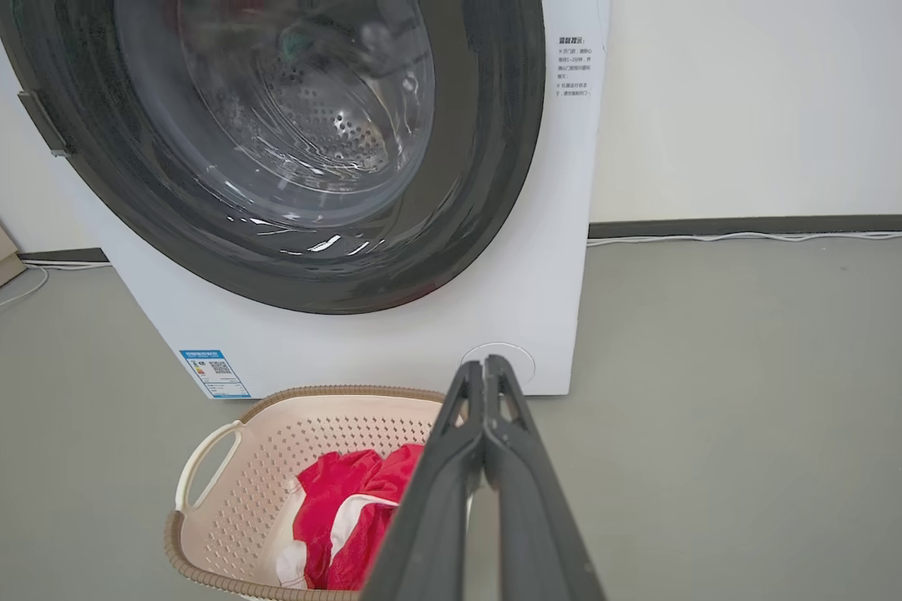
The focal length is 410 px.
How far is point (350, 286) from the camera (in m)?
0.474
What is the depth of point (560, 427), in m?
0.601
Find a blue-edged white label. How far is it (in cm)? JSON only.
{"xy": [208, 364], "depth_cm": 61.9}
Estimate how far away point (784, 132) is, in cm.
81.9
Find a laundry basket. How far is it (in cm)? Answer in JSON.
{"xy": [308, 422], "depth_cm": 53.9}
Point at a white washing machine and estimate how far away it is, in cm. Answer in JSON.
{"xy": [327, 148], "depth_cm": 44.3}
